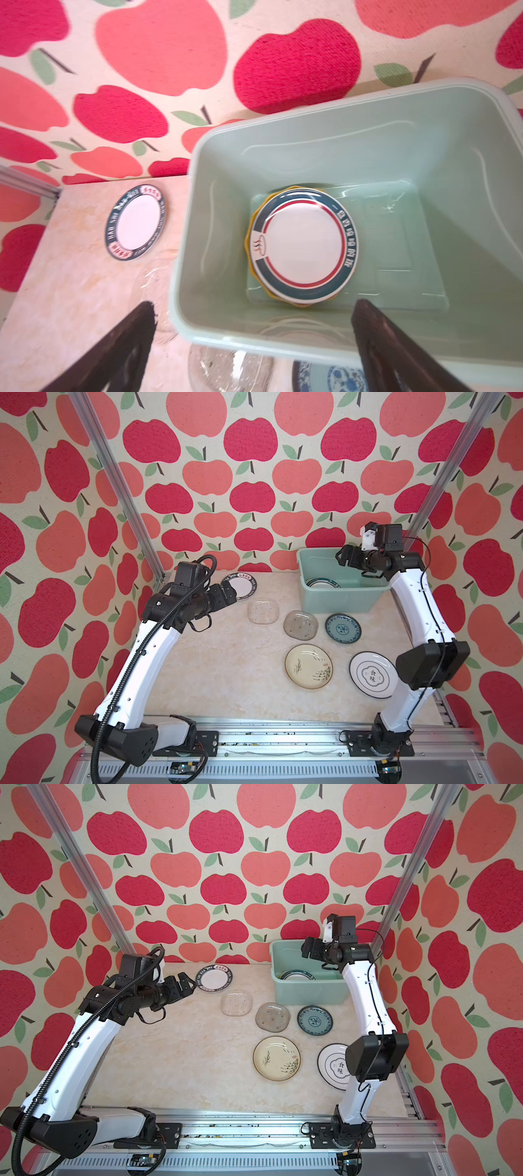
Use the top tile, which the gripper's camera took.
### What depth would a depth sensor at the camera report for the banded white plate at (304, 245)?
approx. 0.397 m

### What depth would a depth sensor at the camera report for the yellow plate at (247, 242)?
approx. 0.425 m

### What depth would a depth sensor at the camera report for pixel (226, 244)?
approx. 0.365 m

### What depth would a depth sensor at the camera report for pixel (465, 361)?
approx. 0.169 m

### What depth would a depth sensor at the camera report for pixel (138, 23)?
approx. 0.265 m

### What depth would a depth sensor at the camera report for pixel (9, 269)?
approx. 0.624 m

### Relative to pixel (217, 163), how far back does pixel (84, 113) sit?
approx. 0.053 m

